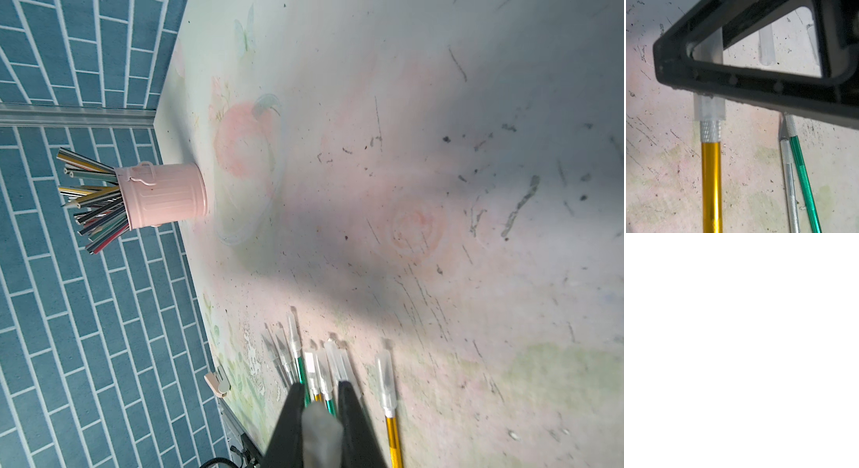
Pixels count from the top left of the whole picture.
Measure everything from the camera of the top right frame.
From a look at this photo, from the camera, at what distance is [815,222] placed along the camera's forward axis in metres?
0.229

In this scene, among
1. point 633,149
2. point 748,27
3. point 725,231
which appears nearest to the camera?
point 748,27

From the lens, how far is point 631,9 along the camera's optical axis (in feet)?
0.581

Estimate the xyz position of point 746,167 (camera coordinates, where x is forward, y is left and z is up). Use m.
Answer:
(0.209, -0.002, -0.041)

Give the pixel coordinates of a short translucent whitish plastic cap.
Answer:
[709, 108]

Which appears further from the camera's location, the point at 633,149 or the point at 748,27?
the point at 633,149

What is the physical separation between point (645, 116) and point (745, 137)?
0.281 feet

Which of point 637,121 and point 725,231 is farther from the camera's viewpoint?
point 725,231

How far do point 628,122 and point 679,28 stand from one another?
106mm

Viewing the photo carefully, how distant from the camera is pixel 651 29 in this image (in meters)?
0.183

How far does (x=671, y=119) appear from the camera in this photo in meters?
0.182

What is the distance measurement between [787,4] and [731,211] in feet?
0.516

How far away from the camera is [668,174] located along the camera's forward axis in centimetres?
17.6

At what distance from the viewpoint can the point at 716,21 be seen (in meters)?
0.081

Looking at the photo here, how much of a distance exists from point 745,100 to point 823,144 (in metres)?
0.196

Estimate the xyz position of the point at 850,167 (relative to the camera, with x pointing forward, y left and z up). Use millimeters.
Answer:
(267, -111, -51)

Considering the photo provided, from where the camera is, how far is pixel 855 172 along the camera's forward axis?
0.885 feet

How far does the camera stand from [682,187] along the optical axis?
180 mm
